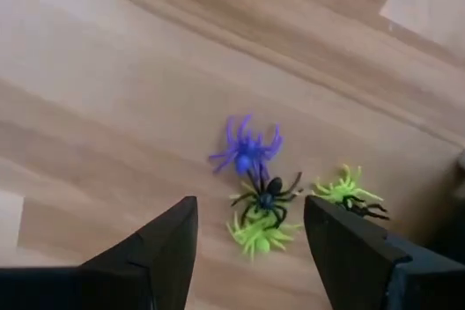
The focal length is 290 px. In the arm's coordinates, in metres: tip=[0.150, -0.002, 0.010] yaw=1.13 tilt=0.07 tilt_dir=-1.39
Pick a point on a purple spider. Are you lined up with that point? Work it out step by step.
Purple spider: at (251, 154)
Spot straight below the gripper: (254, 176)
Offset right in the image ≈ -0.002 m
Offset up in the image ≈ 0.010 m
Image right, in the arm's axes = (cos(yaw), sin(yaw)) = (cos(1.13), sin(1.13)) = (0.427, 0.904)
Image up, in the arm's axes = (-sin(yaw), cos(yaw)) = (-0.904, 0.427)
Move = offset right × image right + offset up × image up = -0.002 × (0.427, 0.904) + 0.010 × (-0.904, 0.427) = (-0.010, 0.002) m
Target = tip + move = (0.150, -0.002) + (-0.010, 0.002) = (0.140, 0.000) m
Length of the move = √((-0.010)² + 0.002²) = 0.010 m
Lined up (within 0.02 m)? 0.010 < 0.02, so yes
